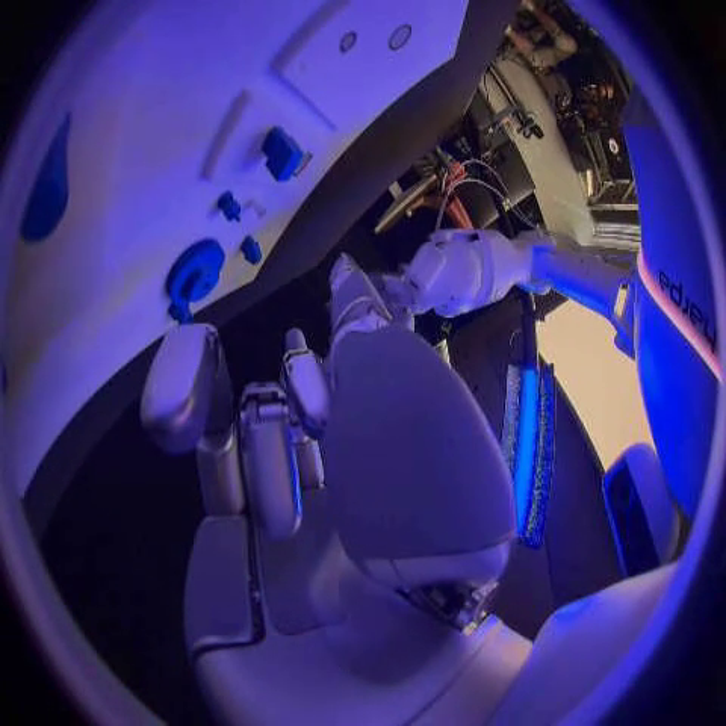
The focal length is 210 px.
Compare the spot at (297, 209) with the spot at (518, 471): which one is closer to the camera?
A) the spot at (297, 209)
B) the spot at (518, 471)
A)
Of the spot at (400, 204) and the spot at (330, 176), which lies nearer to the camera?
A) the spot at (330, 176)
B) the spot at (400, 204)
A)
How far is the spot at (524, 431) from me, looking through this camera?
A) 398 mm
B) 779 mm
A)
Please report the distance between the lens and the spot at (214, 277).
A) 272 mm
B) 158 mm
B)
